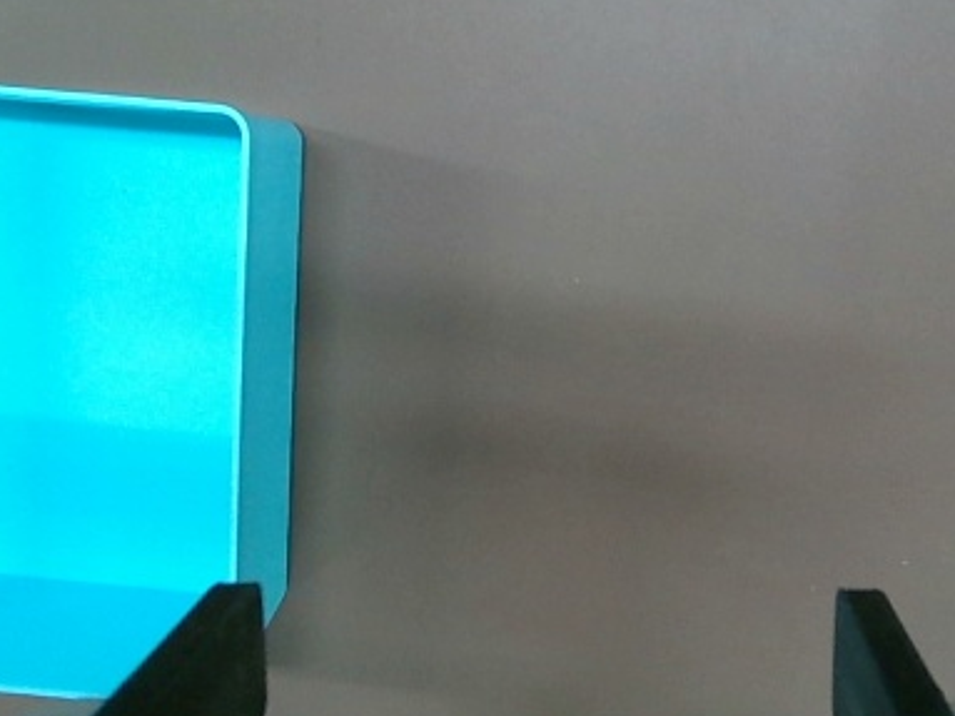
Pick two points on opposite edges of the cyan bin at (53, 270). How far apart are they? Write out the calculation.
Physical size ~ 33.4 cm
Edge pixels: (34, 691), (56, 93)
Size in pixels = sqrt((56 - 34)**2 + (691 - 93)**2) = 598 px
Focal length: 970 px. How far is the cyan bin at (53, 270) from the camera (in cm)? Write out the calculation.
Depth = focal length * physical size / size in pixels = 970 * 33.4 / 598 = 54.2 cm
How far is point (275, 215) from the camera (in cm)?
52.9
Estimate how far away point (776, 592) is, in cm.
60.3
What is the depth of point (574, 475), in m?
0.596
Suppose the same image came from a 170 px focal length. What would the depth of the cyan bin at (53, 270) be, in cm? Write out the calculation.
Depth = focal length * physical size / size in pixels = 170 * 33.4 / 598 = 9.5 cm
